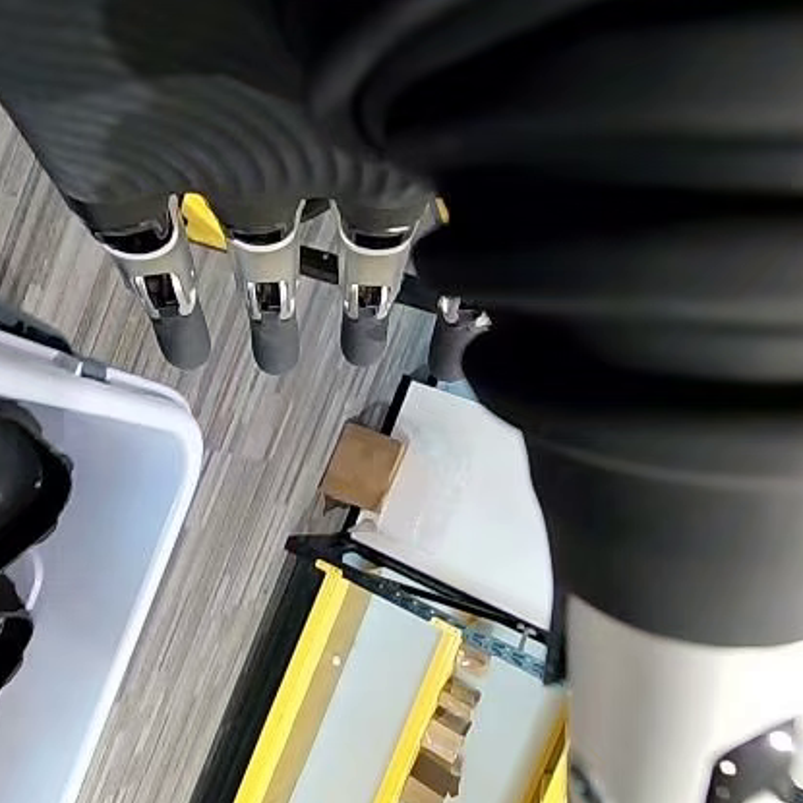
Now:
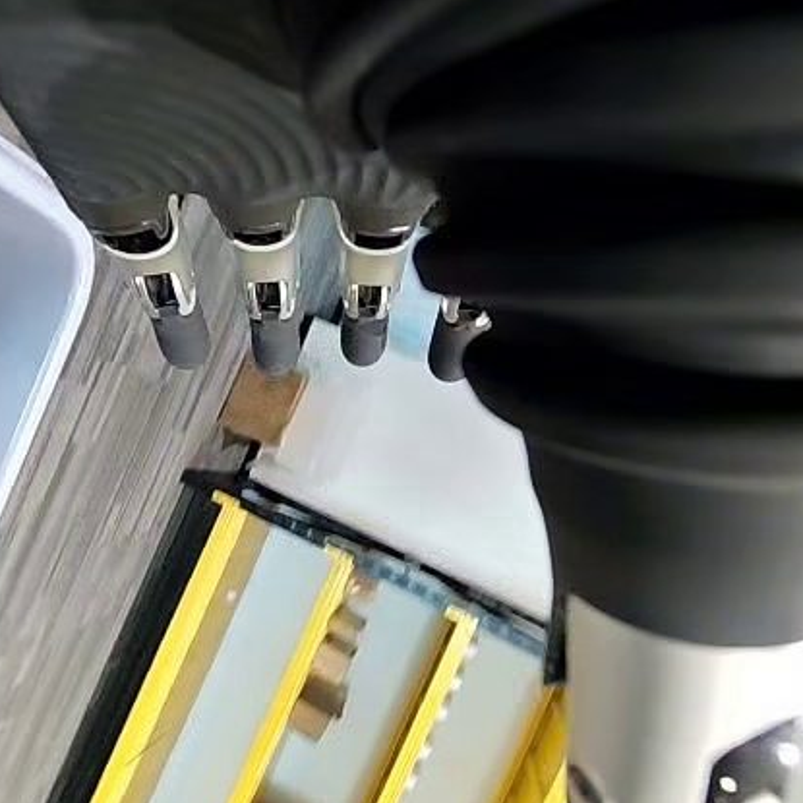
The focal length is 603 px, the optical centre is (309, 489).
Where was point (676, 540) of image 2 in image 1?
on the gripper
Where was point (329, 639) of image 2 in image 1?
[441, 713]
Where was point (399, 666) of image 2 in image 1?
[516, 741]
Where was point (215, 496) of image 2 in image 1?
[318, 564]
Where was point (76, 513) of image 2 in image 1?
[189, 591]
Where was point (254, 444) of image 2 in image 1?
[354, 508]
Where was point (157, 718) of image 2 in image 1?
[268, 787]
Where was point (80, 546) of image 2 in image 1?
[193, 620]
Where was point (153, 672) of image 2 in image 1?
[264, 736]
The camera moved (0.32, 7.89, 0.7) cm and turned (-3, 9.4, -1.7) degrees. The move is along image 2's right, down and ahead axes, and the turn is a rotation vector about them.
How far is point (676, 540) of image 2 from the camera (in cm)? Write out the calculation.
Same point in image 1: it moves with the camera, so can't triangulate
Depth by eye ≈ 5.4 cm
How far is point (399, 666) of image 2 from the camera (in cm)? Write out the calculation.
Same point in image 1: (516, 741)
Lens distortion: small
Without the rotation = (516, 741) rotated by (3, -9.4, 1.7) degrees = (401, 700)
Shift in y = 700 − 666 = 34 px
Pixels from centre = 700 − 489 = 211 px
Depth = (focal length × move down − pixels from centre × move ahead) / shift = (603 × 7.89 − 211 × 0.7) / 34 = (4757.67 − 147.7) / 34 = 4609.97 / 34 = 135.6 cm
